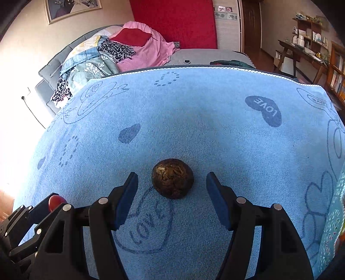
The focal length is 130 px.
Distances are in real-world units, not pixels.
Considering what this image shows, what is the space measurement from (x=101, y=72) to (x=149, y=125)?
0.84 metres

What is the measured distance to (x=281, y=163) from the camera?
4.56 inches

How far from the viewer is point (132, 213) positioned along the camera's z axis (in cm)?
12.0

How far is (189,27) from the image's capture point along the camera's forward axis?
1.93 m

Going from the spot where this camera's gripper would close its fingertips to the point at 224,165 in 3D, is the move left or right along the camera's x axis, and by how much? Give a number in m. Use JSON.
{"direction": "right", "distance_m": 0.057}

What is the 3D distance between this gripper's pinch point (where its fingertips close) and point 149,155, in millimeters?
44

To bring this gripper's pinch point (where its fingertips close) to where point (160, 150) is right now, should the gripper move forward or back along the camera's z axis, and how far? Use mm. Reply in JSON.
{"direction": "forward", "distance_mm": 31}

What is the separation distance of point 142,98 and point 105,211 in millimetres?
211

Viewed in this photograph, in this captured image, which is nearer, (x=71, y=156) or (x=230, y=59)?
(x=71, y=156)

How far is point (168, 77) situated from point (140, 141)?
0.19 metres

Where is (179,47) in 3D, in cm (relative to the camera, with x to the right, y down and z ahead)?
(17.3, -200.1, 229.5)

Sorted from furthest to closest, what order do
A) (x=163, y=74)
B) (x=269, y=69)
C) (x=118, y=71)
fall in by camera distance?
(x=269, y=69)
(x=118, y=71)
(x=163, y=74)

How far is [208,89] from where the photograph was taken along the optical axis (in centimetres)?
22.4

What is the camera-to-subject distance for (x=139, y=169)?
150 millimetres

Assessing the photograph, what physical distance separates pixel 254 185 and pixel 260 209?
0.06m

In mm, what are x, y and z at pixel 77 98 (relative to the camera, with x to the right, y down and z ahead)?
(-286, -130, 316)

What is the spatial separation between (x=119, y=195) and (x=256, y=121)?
0.613 feet

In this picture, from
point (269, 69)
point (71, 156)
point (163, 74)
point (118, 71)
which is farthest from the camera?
point (269, 69)

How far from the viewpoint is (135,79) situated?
0.30 metres

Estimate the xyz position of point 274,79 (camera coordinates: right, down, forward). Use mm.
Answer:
(255, -154, 226)

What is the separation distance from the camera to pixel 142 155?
6.29 inches

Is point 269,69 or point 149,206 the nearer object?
point 149,206

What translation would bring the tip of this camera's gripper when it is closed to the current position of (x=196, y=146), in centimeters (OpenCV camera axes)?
(2.9, -3.0, 2.6)

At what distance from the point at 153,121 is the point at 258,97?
18.9 cm

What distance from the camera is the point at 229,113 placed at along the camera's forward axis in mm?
178

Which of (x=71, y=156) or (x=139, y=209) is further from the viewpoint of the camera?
(x=71, y=156)

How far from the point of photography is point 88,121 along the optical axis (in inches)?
8.84
